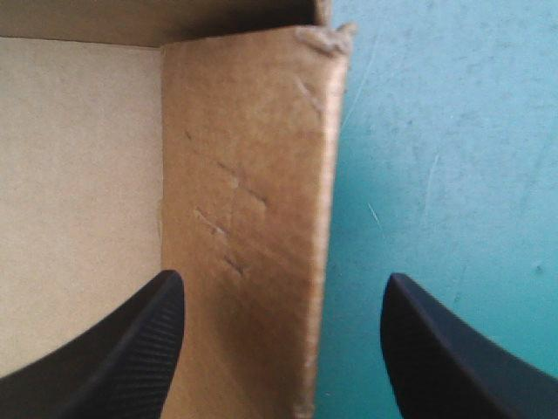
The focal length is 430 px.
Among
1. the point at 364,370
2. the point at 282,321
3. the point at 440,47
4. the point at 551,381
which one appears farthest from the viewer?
the point at 364,370

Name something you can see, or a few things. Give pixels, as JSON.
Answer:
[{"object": "box", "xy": [236, 21]}]

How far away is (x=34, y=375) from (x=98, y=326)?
0.019m

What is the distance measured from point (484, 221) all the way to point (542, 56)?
7.1 centimetres

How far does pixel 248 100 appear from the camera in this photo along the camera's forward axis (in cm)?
10.3

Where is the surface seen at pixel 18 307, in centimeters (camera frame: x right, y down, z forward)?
(-12.4, 5.7, 20.9)

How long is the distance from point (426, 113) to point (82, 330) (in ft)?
0.616

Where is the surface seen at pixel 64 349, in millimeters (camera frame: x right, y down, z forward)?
(-39, 29, 80)

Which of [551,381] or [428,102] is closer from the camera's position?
[551,381]

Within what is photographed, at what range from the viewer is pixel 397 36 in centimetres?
17.9

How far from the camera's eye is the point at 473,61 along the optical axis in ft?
0.583

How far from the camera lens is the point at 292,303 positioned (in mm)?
94

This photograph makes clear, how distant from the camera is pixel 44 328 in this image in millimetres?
210

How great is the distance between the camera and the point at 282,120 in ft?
0.301

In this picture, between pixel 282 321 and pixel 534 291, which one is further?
pixel 534 291

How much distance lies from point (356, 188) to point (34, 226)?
0.489ft

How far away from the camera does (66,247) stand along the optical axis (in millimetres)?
202

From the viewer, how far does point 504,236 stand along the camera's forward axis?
0.619 feet
